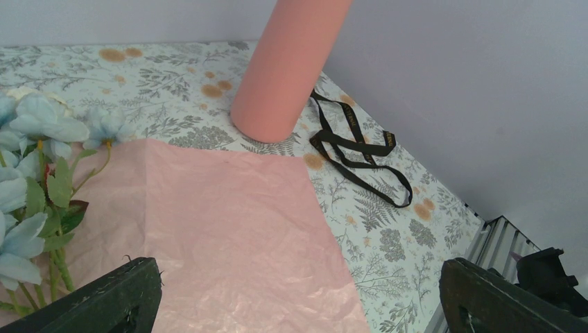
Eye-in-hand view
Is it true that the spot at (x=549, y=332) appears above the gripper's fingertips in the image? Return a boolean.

False

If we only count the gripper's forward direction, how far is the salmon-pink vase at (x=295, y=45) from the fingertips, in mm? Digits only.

378

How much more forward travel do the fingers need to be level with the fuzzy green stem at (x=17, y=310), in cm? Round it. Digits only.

10

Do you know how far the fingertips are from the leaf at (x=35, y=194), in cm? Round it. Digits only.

30

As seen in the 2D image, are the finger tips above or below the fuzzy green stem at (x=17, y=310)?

Above

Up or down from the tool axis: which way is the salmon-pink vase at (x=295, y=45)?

up

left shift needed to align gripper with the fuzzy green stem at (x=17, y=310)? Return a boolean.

True

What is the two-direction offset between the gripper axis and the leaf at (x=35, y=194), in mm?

241 to the left, 67 down

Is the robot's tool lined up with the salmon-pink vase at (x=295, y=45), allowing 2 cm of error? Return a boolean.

False

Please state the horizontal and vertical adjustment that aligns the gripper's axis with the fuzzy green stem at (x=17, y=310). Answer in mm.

242 to the left, 149 down

